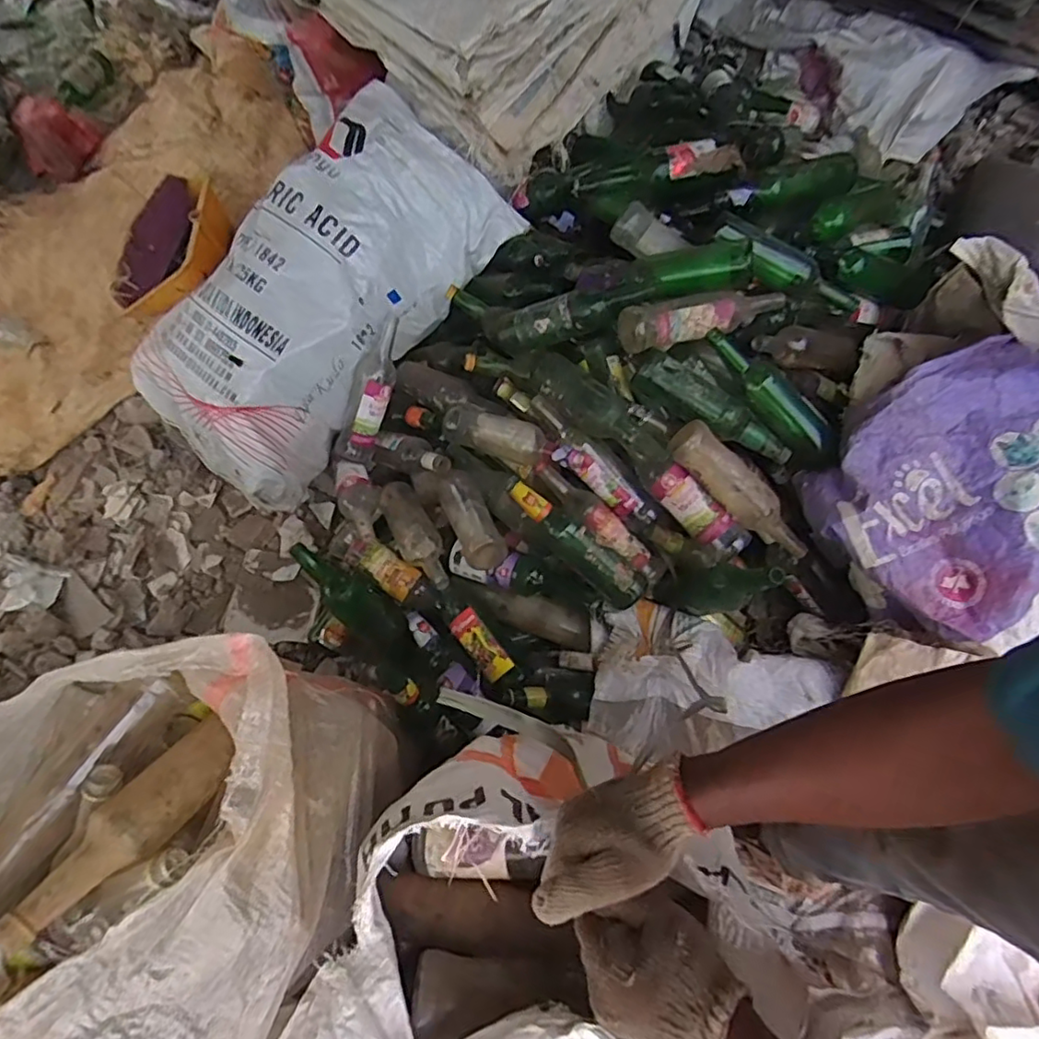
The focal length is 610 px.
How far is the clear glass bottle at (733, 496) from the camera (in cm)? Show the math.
Opposite edges: (678, 429), (805, 556)
True size ~ 28.9 cm
Size in pixels = sqrt((805 - 678)**2 + (556 - 429)**2) = 180 px
Distance = focal length * true size / size in pixels = 610 * 28.9 / 180 = 97.9 cm
